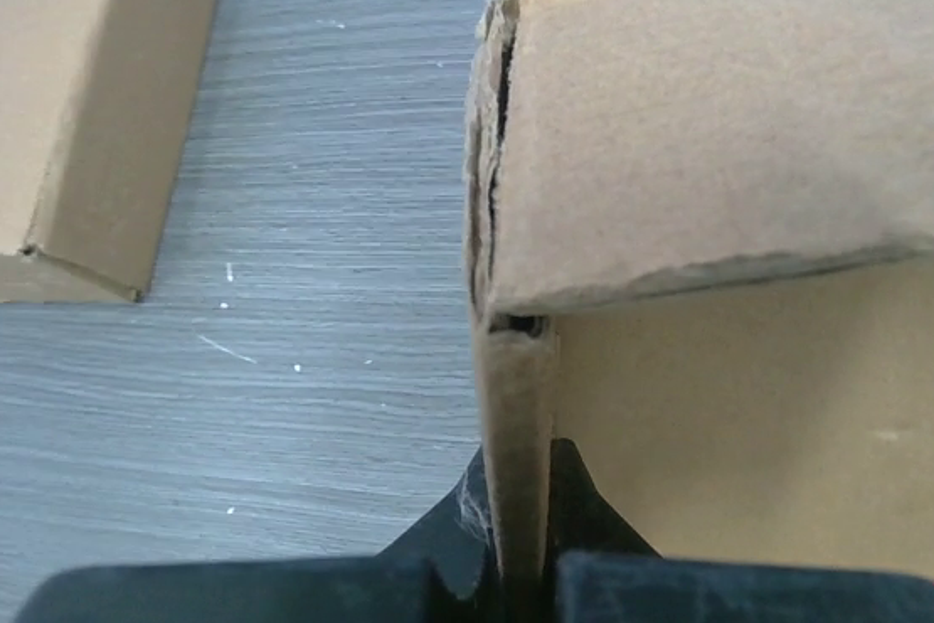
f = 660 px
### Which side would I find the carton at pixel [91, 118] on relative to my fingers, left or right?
From what I can see, left.

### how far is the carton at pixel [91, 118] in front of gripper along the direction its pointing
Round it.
Roughly 20 centimeters.

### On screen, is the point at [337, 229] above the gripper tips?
Yes.

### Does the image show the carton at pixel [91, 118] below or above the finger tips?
In the image, the carton at pixel [91, 118] is above the finger tips.

